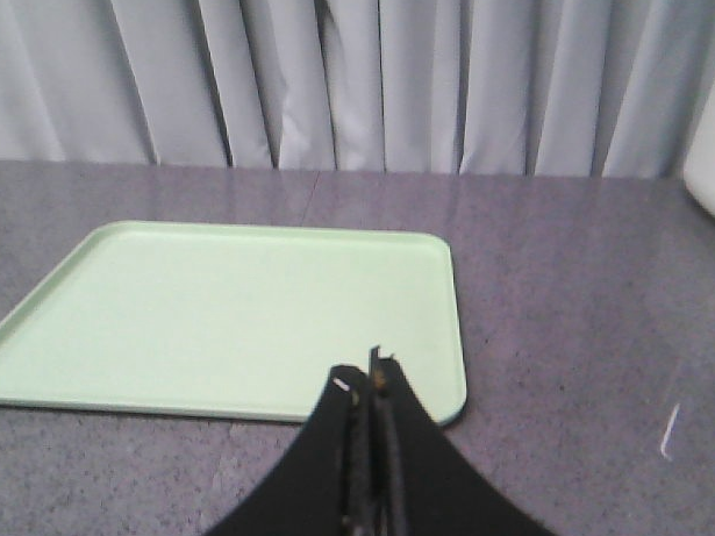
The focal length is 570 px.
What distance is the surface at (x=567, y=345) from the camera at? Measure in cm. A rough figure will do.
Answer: 47
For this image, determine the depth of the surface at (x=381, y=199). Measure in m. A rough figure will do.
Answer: 0.71
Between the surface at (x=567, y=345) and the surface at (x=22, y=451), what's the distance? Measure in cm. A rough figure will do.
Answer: 41
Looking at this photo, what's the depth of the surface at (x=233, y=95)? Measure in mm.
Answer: 754
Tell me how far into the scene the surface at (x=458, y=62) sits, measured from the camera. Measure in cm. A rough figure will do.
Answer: 70
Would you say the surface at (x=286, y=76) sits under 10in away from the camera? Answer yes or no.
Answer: no
